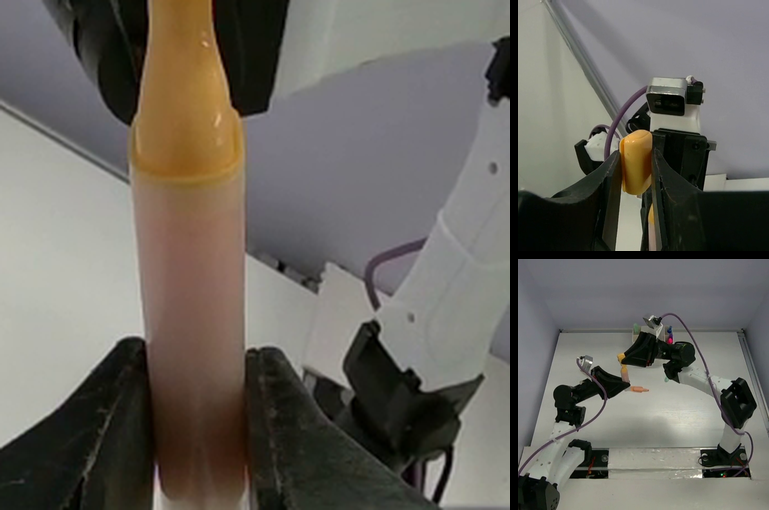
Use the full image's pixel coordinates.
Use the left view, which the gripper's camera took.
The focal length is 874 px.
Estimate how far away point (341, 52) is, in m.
0.312
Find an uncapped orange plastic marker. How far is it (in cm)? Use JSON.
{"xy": [186, 208], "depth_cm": 10.7}
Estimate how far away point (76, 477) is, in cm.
8.8
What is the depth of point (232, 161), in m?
0.107
